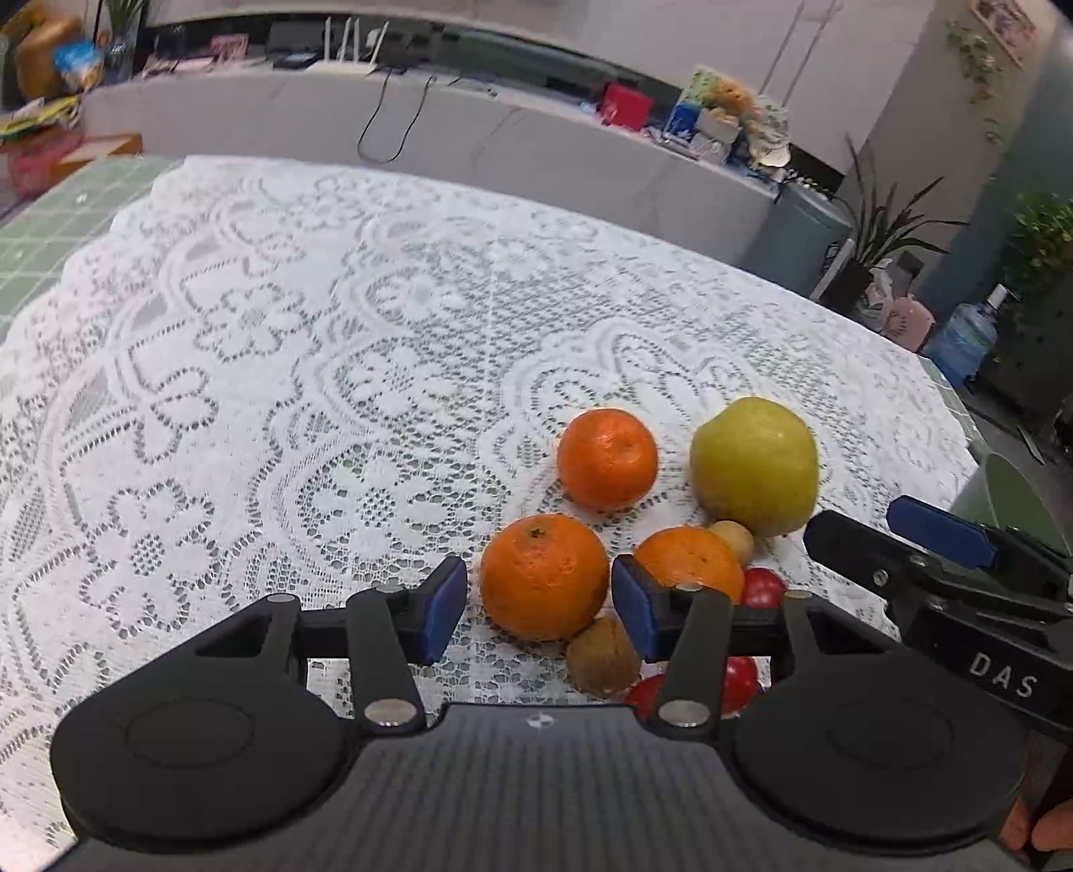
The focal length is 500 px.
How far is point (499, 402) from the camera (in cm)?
25.0
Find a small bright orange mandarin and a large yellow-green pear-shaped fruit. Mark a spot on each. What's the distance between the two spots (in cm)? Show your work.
Small bright orange mandarin: at (609, 455), depth ≈ 20.1 cm
Large yellow-green pear-shaped fruit: at (754, 464), depth ≈ 20.4 cm
Difference in the image plane ≈ 6.5 cm
Depth difference = 20.4 − 20.1 = 0.3 cm
Distance = √(difference in the image plane² + depth difference²) = √(6.5² + 0.3²) = 6.5 cm
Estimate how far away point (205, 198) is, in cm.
30.3
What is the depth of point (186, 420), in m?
0.185
